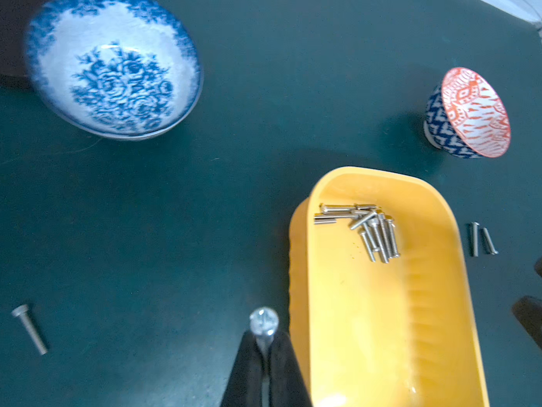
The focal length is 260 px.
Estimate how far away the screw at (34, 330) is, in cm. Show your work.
Actual size: about 3.1 cm
Endpoints: (17, 307), (45, 345)
Apparent size = sqrt((45 - 17)^2 + (345 - 307)^2) = 47 px
Depth = focal length * actual size / apparent size = 260 * 3.1 / 47 = 17.1 cm
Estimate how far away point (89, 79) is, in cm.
21.3
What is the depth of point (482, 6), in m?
0.49
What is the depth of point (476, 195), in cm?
36.1
